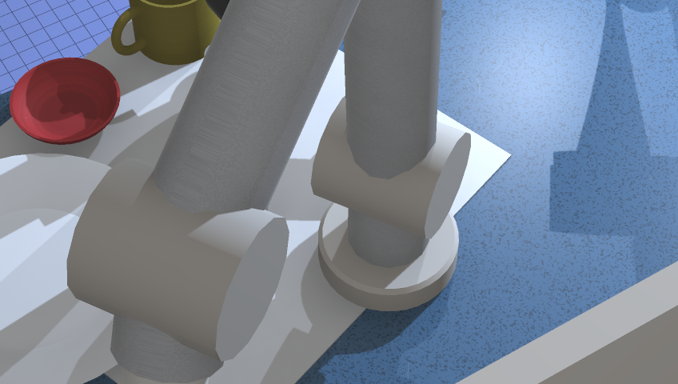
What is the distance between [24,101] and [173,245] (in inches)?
25.57

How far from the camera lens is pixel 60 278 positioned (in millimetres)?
1435

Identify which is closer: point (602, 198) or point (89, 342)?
point (89, 342)

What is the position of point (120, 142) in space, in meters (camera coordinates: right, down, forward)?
(-0.215, -0.048, 1.535)

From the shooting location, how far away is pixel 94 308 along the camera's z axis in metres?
1.42

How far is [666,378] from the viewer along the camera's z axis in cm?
81.5

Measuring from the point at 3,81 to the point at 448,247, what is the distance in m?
1.36

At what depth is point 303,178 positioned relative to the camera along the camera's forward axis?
1.51m

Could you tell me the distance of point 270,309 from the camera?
1.42 meters

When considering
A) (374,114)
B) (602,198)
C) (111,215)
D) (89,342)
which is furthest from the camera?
(602,198)

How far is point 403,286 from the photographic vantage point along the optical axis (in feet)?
4.57

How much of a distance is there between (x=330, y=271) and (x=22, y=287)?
0.28 metres

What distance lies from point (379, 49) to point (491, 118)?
1.369 ft

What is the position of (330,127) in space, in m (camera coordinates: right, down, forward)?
(-0.007, -0.054, 1.312)

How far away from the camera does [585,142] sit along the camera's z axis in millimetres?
1538

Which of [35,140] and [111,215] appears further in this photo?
[35,140]

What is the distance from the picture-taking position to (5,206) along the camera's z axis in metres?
1.48
